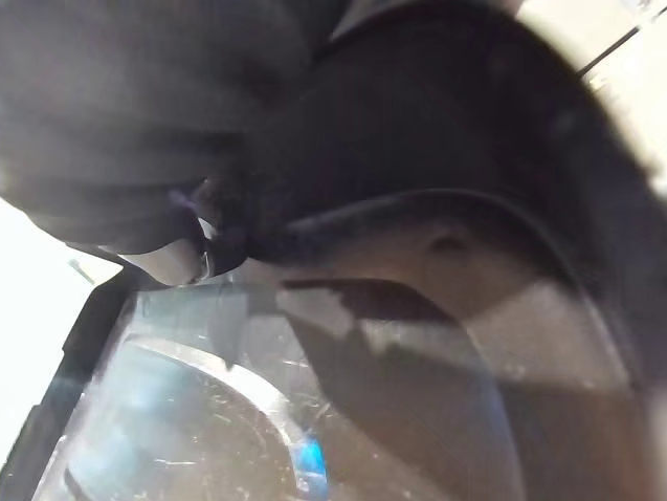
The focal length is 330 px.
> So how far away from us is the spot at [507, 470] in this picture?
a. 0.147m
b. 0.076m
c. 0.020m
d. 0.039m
b
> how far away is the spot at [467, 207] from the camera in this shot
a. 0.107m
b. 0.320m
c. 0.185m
a
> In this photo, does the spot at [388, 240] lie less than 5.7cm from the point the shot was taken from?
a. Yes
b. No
b
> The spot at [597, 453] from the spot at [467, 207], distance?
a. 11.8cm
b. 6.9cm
b
